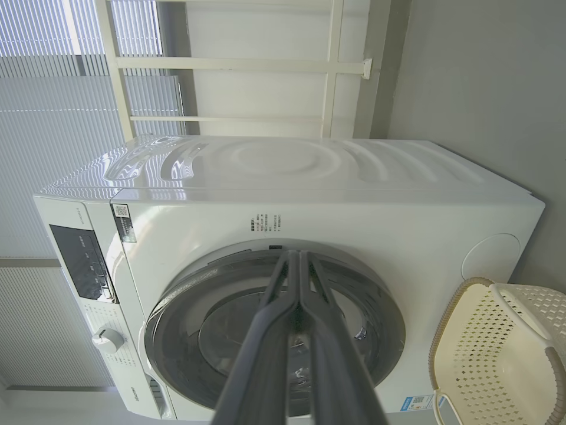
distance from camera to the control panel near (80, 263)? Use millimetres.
465mm or so.
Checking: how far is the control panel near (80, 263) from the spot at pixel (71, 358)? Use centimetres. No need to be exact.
They're about 180cm apart.
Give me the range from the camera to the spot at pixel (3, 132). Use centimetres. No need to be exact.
I'd say 117cm.
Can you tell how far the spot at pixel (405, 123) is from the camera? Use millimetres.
958mm, roughly.
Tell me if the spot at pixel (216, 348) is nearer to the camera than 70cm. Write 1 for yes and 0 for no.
1
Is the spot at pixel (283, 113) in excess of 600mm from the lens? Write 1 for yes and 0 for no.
1
